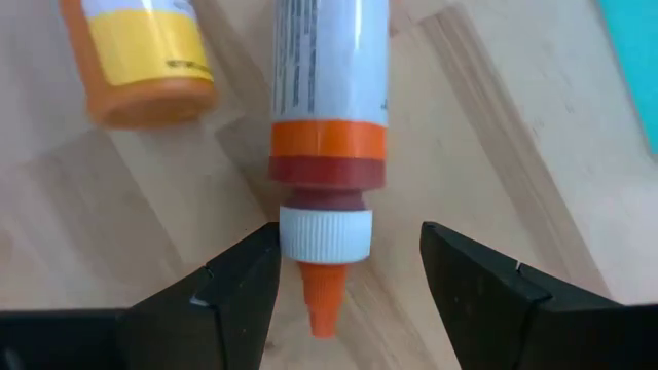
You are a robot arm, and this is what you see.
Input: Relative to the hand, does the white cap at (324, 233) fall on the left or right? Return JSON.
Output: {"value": "left"}
